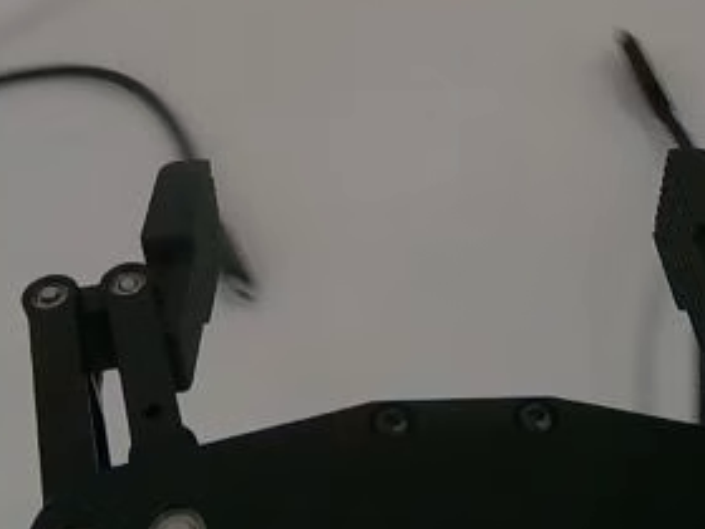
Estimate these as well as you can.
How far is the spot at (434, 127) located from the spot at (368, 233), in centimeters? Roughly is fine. 5 centimeters.
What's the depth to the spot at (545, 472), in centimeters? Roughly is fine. 11 centimeters.
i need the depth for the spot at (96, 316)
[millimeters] 147 millimeters.
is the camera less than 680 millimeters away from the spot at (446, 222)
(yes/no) Yes.
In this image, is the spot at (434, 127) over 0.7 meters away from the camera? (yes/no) No.
